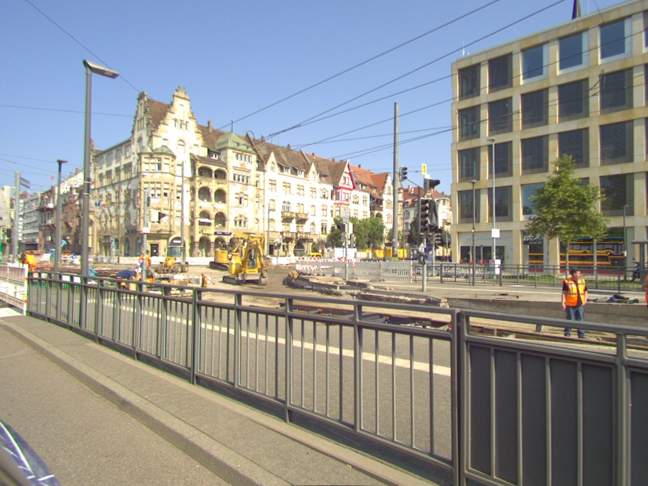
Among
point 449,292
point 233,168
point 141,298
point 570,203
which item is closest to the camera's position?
point 141,298

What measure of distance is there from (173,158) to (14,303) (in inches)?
2100

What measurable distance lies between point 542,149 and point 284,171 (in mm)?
50100

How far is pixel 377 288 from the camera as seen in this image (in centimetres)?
1758

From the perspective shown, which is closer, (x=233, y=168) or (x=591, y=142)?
(x=591, y=142)

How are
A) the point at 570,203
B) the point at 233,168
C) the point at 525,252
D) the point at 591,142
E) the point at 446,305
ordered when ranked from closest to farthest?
the point at 446,305
the point at 570,203
the point at 591,142
the point at 525,252
the point at 233,168

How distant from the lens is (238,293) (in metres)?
21.0

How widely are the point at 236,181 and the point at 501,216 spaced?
42966 mm

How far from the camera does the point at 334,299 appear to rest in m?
18.2

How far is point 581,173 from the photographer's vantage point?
98.5ft

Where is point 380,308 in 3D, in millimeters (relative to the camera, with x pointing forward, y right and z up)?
(15213, 2113, -2406)

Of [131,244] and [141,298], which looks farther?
[131,244]

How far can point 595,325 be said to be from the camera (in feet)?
35.1

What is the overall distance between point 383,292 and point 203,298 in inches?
322

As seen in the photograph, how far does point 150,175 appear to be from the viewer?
187 ft

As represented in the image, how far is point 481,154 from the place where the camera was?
1397 inches

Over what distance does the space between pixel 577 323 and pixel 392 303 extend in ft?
24.3

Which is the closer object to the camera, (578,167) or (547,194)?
(547,194)

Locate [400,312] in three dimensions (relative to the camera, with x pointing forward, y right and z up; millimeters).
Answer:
(14231, 2705, -2389)

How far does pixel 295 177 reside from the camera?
76.8m

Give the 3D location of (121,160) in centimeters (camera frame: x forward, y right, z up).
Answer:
(6482, -3207, 1273)

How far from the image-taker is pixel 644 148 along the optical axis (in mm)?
27711

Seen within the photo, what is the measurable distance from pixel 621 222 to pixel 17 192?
3405 cm
